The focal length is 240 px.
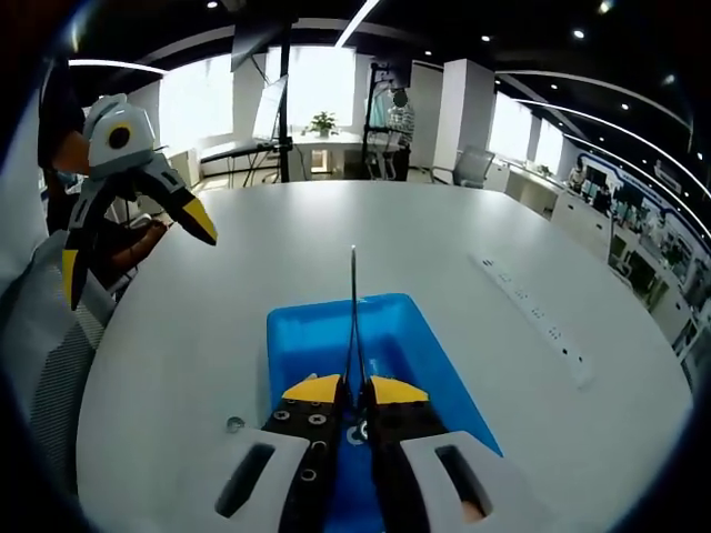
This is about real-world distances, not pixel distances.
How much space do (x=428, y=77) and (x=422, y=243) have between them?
183.67 inches

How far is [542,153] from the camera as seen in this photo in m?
3.57

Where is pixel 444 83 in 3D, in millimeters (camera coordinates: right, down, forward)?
(1597, -3407, 3015)

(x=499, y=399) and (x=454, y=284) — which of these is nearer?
(x=499, y=399)

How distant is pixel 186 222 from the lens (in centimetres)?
17.0

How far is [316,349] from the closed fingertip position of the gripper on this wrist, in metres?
0.09

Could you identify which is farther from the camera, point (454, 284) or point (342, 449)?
point (454, 284)

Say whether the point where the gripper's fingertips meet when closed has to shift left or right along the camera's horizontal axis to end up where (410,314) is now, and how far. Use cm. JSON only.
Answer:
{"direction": "right", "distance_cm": 4.2}

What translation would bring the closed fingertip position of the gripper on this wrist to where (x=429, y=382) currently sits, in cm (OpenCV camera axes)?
(5.3, 2.6, 3.9)

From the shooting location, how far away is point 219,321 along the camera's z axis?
22.3cm

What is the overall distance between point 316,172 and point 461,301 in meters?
3.70

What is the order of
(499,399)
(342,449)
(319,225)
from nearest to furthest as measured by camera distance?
1. (342,449)
2. (499,399)
3. (319,225)

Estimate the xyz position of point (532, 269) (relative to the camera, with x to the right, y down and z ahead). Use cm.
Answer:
(33.8, -0.5, 36.0)

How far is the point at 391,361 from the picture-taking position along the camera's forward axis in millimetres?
203

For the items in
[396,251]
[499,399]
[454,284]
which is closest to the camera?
[499,399]

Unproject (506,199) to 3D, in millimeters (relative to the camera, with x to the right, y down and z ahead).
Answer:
(610, -296, 789)

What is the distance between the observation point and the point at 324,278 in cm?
29.8

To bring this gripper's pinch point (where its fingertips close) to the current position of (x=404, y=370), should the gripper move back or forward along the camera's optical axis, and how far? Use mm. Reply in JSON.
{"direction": "forward", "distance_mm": 67}

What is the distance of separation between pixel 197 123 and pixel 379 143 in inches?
140.87

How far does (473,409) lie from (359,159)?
282.0 cm

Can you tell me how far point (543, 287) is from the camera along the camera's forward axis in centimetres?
31.5

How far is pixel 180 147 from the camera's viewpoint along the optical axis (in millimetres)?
2955

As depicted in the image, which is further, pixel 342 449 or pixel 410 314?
pixel 410 314

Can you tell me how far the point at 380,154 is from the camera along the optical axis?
6.766 feet

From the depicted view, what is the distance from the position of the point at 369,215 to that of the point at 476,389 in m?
0.38

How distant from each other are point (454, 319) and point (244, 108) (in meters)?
4.56

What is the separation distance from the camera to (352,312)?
192 mm
